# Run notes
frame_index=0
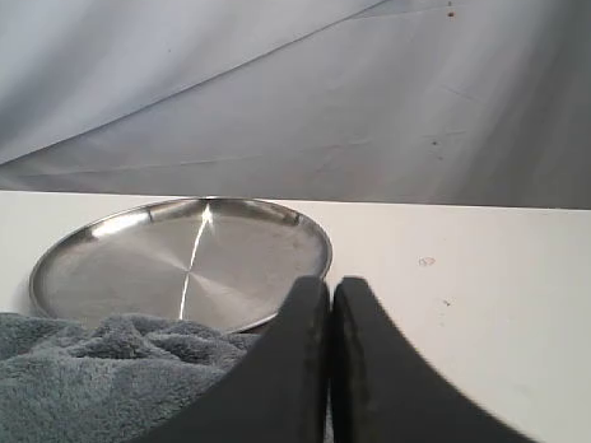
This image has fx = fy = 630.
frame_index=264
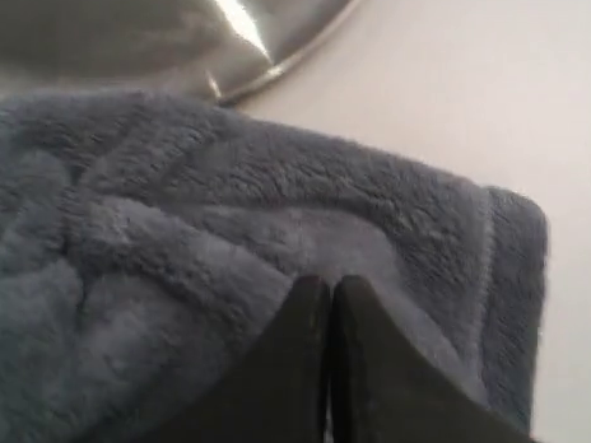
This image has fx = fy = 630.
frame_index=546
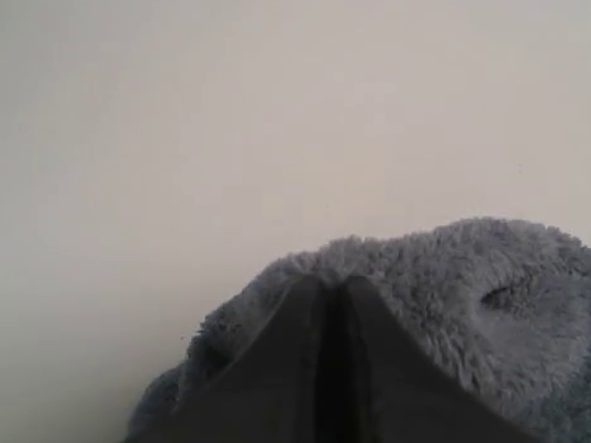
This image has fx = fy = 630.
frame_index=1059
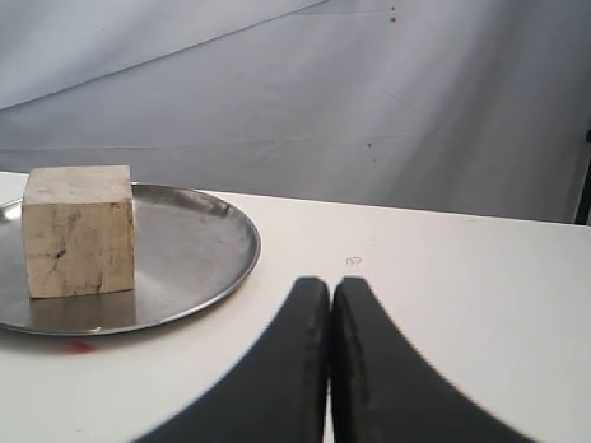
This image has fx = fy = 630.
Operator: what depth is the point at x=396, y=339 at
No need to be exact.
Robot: 9 cm
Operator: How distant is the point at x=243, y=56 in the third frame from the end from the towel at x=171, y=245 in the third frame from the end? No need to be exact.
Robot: 8 cm
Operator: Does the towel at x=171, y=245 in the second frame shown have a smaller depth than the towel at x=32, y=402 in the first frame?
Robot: yes
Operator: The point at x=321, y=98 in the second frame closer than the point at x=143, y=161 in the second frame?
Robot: no
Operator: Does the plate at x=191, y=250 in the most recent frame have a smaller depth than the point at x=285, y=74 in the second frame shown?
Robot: no
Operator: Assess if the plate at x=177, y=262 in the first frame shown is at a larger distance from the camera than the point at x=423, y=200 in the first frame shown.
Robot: no
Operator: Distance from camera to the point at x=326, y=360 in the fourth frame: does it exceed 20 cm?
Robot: no
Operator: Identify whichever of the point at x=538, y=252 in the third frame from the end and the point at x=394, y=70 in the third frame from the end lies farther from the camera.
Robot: the point at x=394, y=70 in the third frame from the end
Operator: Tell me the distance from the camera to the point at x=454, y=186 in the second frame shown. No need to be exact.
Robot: 20 cm
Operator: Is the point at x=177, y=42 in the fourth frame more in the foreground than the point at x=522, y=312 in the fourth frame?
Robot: no
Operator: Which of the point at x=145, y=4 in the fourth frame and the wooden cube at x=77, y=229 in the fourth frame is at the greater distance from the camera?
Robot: the point at x=145, y=4 in the fourth frame
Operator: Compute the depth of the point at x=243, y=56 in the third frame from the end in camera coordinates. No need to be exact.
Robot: 23 cm
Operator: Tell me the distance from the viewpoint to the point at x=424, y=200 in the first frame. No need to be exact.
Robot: 128 cm
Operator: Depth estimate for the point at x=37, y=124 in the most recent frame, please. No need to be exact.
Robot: 124 cm
